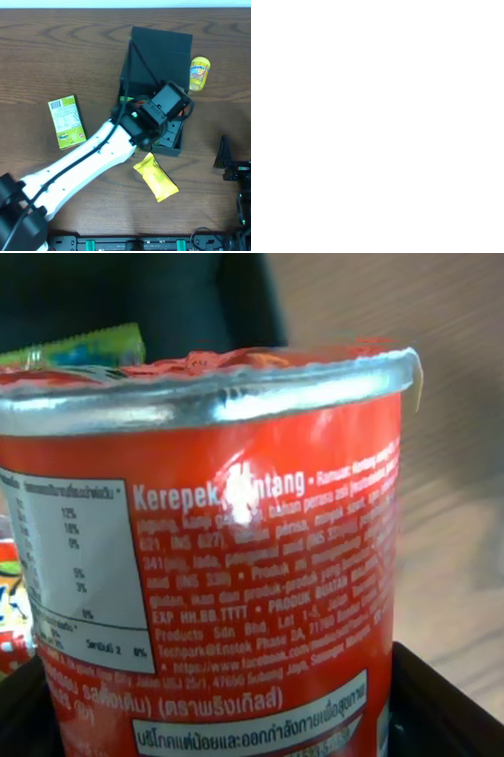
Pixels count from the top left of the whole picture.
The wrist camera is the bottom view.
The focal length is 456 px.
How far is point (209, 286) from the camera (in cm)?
23.4
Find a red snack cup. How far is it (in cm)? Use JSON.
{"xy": [209, 519], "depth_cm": 5.3}
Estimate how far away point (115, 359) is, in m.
0.221
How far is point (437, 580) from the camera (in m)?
0.261
